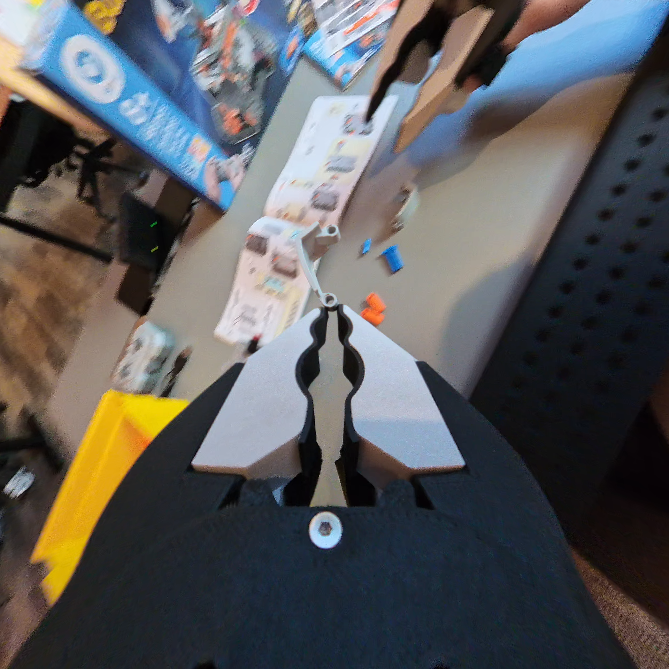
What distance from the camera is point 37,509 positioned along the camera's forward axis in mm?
1769

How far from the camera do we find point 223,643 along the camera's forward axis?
0.039 meters

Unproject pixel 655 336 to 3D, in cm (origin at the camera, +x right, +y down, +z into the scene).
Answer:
(23.0, 0.2, 20.1)

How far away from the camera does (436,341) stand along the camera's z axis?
282 millimetres

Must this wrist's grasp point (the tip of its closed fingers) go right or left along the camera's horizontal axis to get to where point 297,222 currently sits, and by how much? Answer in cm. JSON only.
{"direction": "left", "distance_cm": 4.9}

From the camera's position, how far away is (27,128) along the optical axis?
42.93 inches

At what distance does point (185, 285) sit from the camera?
0.455 metres

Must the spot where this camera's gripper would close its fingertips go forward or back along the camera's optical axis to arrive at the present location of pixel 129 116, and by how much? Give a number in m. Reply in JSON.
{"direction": "forward", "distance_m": 0.147}

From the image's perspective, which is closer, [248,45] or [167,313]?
[248,45]

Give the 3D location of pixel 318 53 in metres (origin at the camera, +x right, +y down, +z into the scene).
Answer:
(-0.022, -0.406, 0.406)

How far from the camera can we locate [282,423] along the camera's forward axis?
0.075 meters

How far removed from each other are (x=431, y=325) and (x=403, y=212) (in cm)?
12.4

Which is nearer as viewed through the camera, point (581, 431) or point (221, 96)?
point (581, 431)

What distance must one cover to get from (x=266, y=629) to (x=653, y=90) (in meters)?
0.400

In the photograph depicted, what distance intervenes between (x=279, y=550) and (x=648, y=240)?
1.028 feet

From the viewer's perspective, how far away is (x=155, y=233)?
50.3 centimetres

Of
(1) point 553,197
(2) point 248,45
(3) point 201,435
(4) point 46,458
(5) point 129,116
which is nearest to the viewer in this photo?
(3) point 201,435

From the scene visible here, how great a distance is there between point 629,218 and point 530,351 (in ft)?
0.408

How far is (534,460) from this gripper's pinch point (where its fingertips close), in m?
0.202

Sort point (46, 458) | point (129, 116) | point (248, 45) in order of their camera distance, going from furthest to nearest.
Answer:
point (46, 458), point (248, 45), point (129, 116)

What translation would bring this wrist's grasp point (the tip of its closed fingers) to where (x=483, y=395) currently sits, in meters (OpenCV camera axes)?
(0.129, 0.067, 0.089)

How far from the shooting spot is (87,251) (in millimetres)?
1609

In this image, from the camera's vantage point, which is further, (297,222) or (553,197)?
(297,222)

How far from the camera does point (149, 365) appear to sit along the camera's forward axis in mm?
417

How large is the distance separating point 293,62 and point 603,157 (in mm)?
429

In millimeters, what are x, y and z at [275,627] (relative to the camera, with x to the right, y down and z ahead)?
(-8, 42, 40)

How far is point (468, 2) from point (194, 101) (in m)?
0.301
